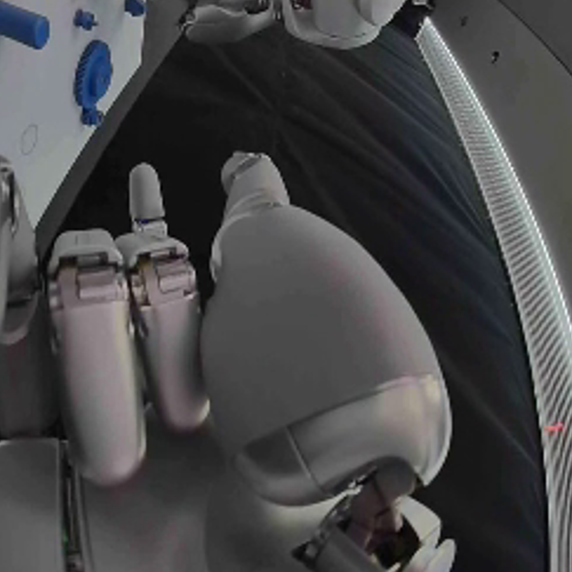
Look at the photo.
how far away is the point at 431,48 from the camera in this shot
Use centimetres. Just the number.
238.3

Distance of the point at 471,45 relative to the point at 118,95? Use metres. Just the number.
2.545

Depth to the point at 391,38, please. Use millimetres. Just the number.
2293

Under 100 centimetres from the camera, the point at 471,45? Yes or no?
No

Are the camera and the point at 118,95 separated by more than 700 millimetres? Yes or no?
No

